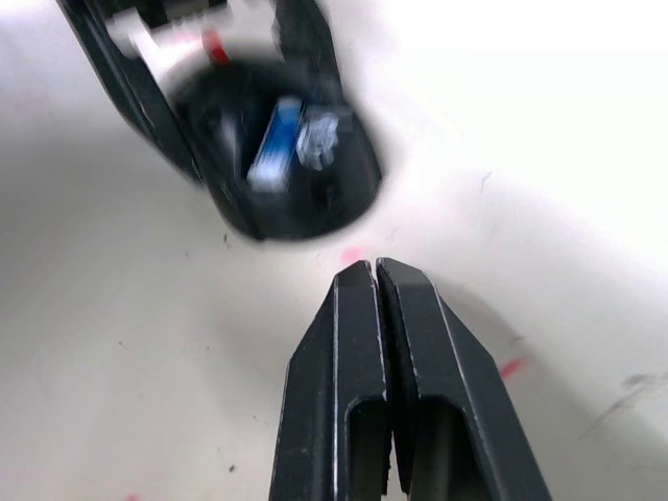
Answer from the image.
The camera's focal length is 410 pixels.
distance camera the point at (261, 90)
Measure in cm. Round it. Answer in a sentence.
From the lens, the point at (261, 90) is about 14 cm away.
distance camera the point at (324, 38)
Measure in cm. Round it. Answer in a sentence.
From the lens, the point at (324, 38) is about 16 cm away.
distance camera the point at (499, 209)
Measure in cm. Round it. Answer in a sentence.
From the lens, the point at (499, 209) is about 14 cm away.
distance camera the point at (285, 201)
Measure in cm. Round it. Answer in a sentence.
From the lens, the point at (285, 201) is about 13 cm away.
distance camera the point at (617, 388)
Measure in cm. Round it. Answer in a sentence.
From the lens, the point at (617, 388) is about 10 cm away.
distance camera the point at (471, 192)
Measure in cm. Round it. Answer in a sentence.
From the lens, the point at (471, 192) is about 14 cm away.
